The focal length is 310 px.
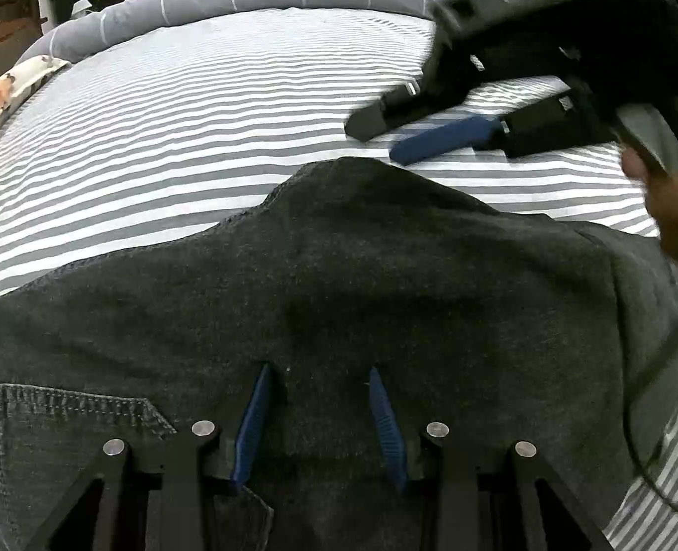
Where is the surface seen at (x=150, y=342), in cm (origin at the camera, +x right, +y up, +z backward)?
(-7.5, -2.6, -10.3)

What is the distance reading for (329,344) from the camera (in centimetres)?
11.6

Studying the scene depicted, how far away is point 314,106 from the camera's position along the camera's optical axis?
0.230 metres

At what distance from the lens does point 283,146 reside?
19.2cm

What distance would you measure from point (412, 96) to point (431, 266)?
76mm

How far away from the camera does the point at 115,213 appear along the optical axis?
148mm

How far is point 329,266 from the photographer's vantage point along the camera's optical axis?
13.0cm

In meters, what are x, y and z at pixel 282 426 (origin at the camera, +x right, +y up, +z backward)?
(-0.019, -0.053, -0.096)

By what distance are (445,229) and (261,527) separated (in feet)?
0.511

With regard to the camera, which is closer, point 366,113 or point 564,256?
point 366,113

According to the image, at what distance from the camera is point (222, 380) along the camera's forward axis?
0.102m

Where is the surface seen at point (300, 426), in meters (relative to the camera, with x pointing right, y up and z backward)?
(-0.013, -0.053, -0.097)

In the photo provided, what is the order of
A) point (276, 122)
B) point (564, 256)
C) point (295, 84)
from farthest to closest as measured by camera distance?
point (295, 84)
point (276, 122)
point (564, 256)

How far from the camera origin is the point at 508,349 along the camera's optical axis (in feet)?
0.414

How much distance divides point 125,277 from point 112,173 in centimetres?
11.7

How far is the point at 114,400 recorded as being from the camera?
0.088 m

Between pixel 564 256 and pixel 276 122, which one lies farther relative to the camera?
pixel 276 122

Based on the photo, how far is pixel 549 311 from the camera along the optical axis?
5.59 inches

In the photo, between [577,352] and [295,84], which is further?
[295,84]

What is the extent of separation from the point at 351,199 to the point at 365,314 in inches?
2.35

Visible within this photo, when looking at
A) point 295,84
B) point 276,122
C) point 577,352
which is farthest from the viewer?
point 295,84

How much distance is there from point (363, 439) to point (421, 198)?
0.121 m

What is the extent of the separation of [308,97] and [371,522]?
0.293 metres
